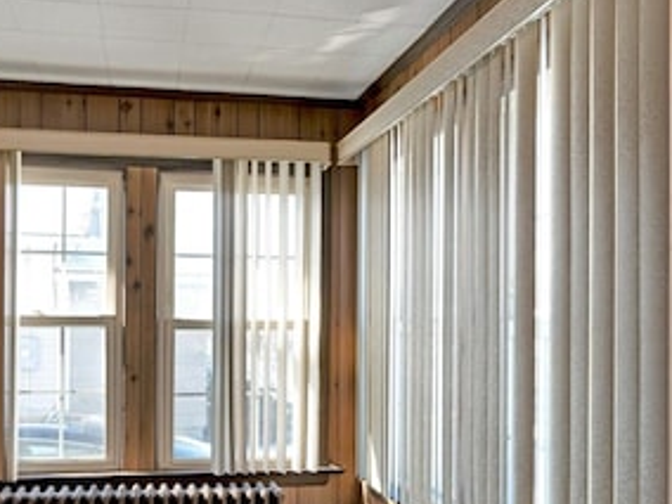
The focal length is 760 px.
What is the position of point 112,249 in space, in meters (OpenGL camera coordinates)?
(-1.11, 0.01, -3.70)

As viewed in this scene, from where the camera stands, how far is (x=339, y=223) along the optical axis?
3.99m

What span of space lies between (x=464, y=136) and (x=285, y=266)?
4.50 ft

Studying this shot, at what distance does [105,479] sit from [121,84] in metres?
1.90

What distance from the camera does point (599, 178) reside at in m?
1.93

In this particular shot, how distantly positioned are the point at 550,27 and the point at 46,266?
8.23 feet

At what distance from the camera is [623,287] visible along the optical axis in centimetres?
180

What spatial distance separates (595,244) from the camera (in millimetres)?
1904

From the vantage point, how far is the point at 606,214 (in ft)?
6.21

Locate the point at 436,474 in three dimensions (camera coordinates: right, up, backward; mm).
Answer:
(380, -854, -2876)

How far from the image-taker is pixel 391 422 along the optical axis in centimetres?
337

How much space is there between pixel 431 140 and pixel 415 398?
1.01 meters

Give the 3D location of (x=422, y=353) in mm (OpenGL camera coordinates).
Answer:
(334, -408, -3015)

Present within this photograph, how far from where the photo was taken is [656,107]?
176 cm

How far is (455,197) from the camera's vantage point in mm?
2760

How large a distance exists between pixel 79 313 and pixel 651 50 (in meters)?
2.78

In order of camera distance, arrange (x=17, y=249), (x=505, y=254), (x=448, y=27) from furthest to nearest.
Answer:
1. (x=17, y=249)
2. (x=448, y=27)
3. (x=505, y=254)

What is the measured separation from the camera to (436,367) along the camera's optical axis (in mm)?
2901

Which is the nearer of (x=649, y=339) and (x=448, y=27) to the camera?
(x=649, y=339)

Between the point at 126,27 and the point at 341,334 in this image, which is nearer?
the point at 126,27

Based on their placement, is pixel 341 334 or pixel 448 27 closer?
pixel 448 27

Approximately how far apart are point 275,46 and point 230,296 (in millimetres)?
1187

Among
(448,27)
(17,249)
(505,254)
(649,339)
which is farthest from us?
(17,249)
